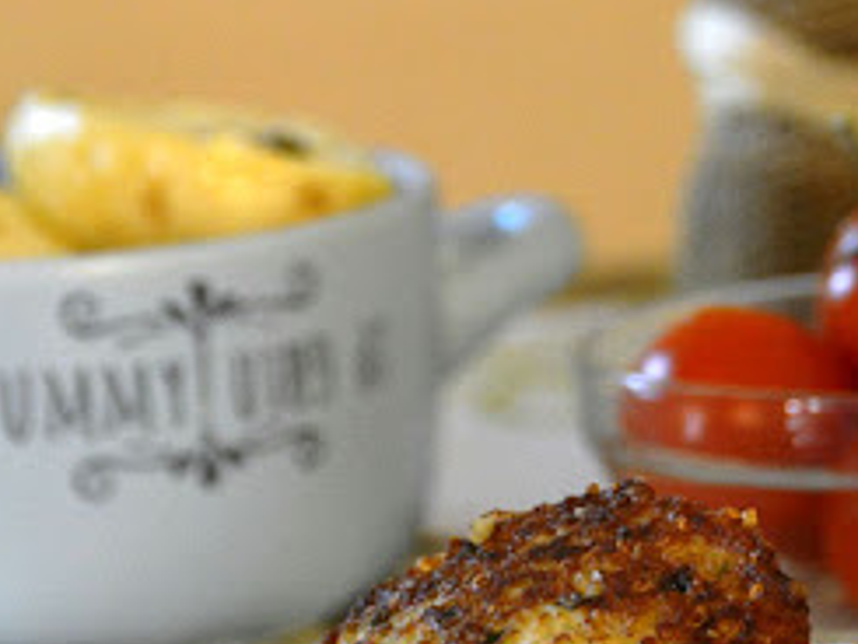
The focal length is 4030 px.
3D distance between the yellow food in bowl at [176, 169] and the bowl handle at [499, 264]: 7 cm
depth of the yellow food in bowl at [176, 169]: 60 cm
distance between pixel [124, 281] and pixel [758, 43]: 20 cm
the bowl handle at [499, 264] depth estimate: 65 cm
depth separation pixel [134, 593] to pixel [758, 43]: 16 cm
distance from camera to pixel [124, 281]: 58 cm
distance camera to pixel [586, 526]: 46 cm
